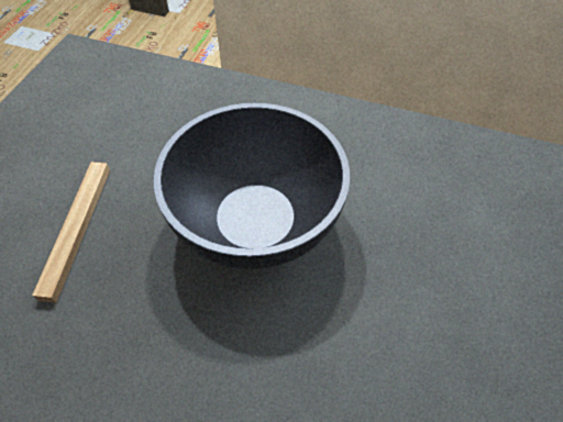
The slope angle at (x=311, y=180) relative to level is 49°.
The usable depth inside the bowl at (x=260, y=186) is 53mm.
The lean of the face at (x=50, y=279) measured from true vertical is 90°.
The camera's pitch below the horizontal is 55°.
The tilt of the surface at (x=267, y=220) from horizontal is 0°.
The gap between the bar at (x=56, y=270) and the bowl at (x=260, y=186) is 68mm.
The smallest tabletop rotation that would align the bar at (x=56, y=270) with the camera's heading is 5°.
